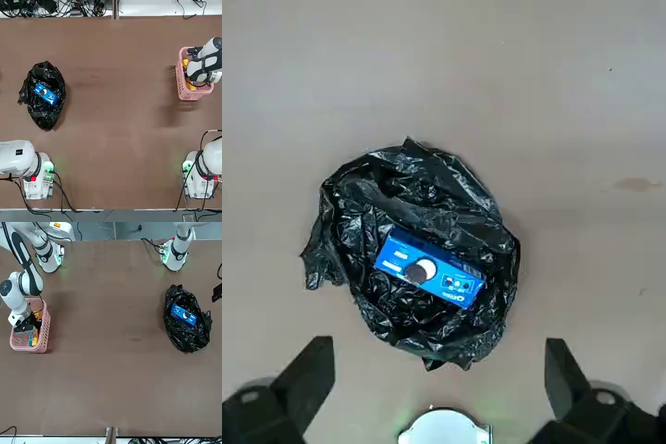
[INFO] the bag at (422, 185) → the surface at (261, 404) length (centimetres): 43.9
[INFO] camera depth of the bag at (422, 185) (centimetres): 52.3
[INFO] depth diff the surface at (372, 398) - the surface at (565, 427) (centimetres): 65.3
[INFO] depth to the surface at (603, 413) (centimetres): 8.7
